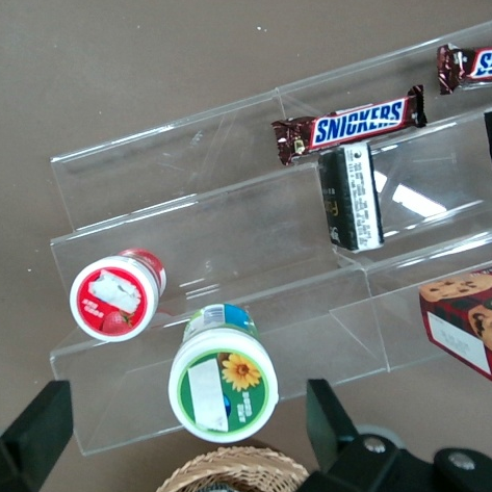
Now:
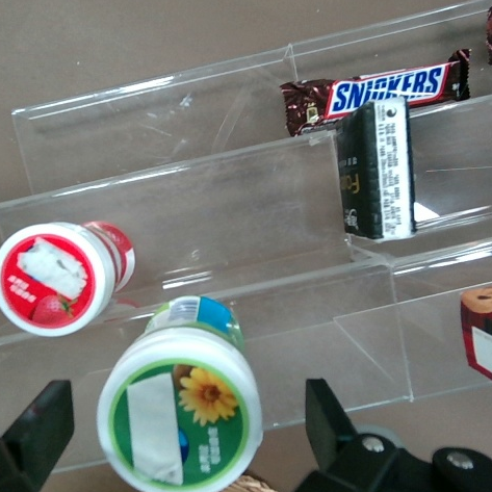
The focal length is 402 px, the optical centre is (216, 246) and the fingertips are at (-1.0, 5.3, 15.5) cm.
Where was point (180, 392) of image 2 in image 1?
[222, 370]
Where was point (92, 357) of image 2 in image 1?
[145, 355]
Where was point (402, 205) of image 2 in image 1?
[371, 223]
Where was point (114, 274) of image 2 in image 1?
[158, 291]
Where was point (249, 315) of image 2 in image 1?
[260, 315]
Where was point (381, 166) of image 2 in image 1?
[353, 195]
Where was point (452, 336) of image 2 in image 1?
[417, 319]
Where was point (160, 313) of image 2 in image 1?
[195, 319]
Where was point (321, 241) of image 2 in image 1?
[314, 251]
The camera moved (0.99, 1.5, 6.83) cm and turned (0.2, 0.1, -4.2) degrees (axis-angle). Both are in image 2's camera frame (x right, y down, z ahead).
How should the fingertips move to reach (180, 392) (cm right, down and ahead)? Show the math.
Match in image 1: (222, 370)
Lens distortion: small
Corrected for the turn = (222, 370) rotated by (-0.2, -0.1, 4.2) degrees = (212, 372)
Parallax in x = 212 - 180 = 32 px
Pixels from centre = 212 - 216 = -4 px
Depth = (focal length * move right - pixels from centre * move ahead) / parallax = (402 * 0.99 - (-4) * 6.83) / 32 = (397.98 - (-27.32)) / 32 = 425.3 / 32 = 13.3 cm
Right of the camera = (x - centre x) * depth / focal length = (180 - 216) * 13.3 / 402 = -1.2 cm
Down from the camera = (y - centre y) * depth / focal length = (392 - 246) * 13.3 / 402 = 4.8 cm
From the fingertips = (right, down, depth) - fingertips = (-1.2, 4.8, 13.3) - (-1.0, 5.3, 15.5) = (-0.2, -0.5, -2.2) cm
If I closed now, would that point be between the fingertips? yes
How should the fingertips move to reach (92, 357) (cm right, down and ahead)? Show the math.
Match in image 1: (145, 355)
Lens distortion: small
Corrected for the turn = (145, 355) rotated by (-0.2, -0.1, 4.2) degrees = (136, 351)
Parallax in x = 136 - 92 = 44 px
Pixels from centre = 136 - 216 = -80 px
Depth = (focal length * move right - pixels from centre * move ahead) / parallax = (402 * 0.99 - (-80) * 6.83) / 44 = (397.98 - (-546.4)) / 44 = 944.38 / 44 = 21.5 cm
Right of the camera = (x - centre x) * depth / focal length = (92 - 216) * 21.5 / 402 = -6.6 cm
Down from the camera = (y - centre y) * depth / focal length = (357 - 246) * 21.5 / 402 = 5.9 cm
From the fingertips = (right, down, depth) - fingertips = (-6.6, 5.9, 21.5) - (-1.0, 5.3, 15.5) = (-5.6, 0.6, 6.0) cm
If I closed now, would that point be between the fingertips? no
